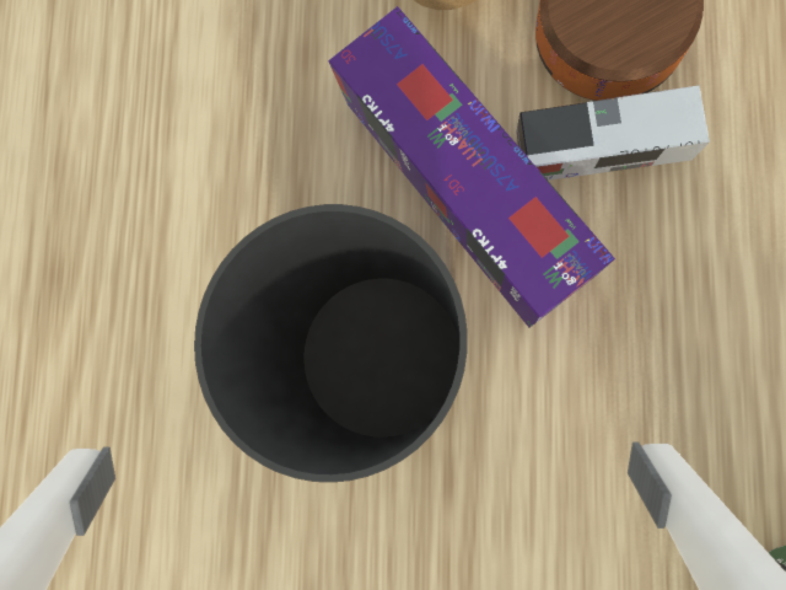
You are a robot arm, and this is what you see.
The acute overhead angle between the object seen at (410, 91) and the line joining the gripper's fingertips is 53°.
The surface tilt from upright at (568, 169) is 0°.
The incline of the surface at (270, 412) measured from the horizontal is 89°.
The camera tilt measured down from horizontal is 80°.
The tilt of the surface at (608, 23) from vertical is 90°.
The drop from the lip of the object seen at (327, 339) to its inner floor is 14cm.
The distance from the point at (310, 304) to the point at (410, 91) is 12cm.
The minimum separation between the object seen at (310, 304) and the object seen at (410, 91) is 3cm.
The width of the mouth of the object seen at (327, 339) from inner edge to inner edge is 9cm.
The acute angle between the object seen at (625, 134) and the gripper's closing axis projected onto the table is 6°.
